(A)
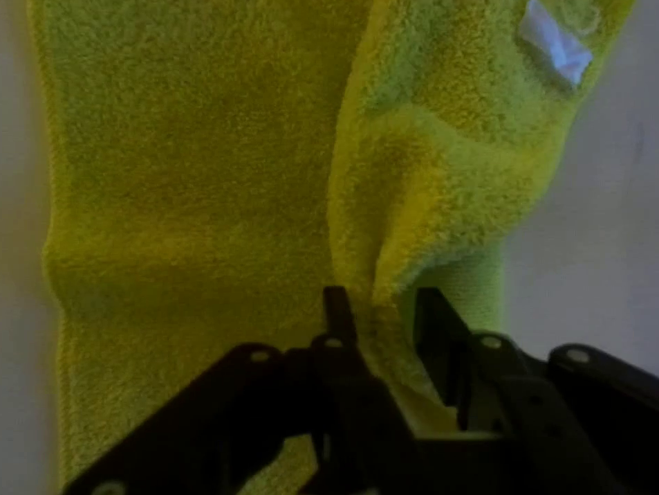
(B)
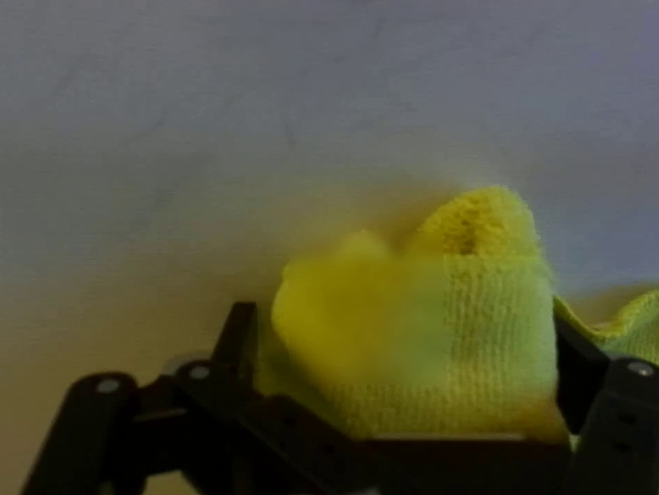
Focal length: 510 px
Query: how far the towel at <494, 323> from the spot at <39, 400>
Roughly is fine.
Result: around 6 inches
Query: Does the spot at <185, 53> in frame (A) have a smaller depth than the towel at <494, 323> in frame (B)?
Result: nope
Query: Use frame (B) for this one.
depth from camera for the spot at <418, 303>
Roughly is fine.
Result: around 5 inches
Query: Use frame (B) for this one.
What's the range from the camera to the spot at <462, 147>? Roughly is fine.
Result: around 6 inches
